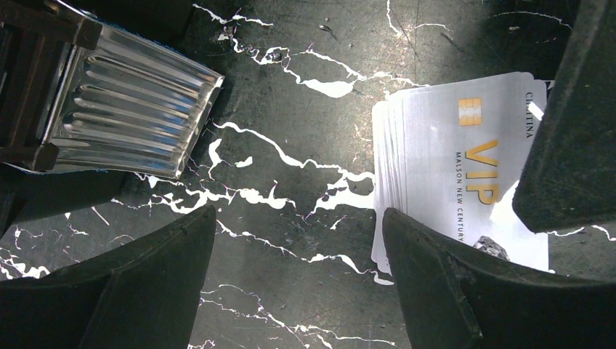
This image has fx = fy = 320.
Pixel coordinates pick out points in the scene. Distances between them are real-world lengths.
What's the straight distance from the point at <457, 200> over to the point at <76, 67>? 0.169 metres
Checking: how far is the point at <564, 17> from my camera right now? 0.134 metres
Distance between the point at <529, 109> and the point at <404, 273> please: 0.094 metres
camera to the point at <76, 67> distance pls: 0.117 metres
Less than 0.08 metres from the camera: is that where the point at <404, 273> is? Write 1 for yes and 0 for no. 0
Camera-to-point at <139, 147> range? 0.159 metres
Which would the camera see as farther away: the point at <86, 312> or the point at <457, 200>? the point at <457, 200>
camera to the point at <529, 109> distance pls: 0.139 metres
